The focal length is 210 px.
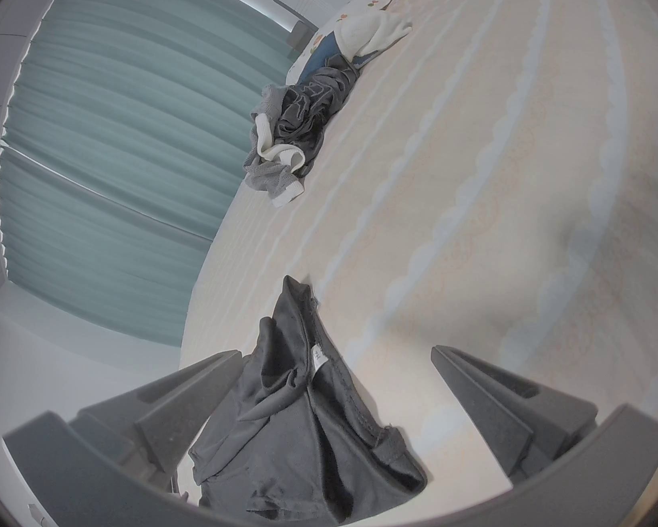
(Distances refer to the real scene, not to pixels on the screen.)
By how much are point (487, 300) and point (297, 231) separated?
0.798 ft

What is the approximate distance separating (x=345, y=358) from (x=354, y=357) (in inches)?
0.40

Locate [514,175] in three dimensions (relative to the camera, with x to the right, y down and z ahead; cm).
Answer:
(11.2, -5.1, 9.2)

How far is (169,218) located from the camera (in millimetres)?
1392

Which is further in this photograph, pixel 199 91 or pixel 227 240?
pixel 199 91

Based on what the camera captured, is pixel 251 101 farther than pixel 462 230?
Yes

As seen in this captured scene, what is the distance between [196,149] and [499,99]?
5.521 ft

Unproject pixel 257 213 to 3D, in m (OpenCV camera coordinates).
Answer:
(-0.187, -0.130, 0.516)

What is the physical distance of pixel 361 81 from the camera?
307mm

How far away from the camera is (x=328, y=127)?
0.341 meters

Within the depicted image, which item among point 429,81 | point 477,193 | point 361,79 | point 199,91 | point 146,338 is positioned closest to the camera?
point 477,193

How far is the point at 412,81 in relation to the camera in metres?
0.191

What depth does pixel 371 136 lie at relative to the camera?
8.72 inches

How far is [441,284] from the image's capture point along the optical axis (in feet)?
0.379

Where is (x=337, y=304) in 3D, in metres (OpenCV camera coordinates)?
(0.007, 0.036, 0.182)

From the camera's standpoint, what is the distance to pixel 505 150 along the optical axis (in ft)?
0.322

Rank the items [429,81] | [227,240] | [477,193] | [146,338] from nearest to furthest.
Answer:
[477,193], [429,81], [227,240], [146,338]

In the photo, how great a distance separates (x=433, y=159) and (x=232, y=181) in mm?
1623

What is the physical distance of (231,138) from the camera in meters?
1.253

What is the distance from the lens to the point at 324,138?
1.115 feet

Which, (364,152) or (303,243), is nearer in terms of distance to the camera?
(364,152)

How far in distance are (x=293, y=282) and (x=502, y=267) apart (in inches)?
7.31

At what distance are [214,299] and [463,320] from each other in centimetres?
67.8
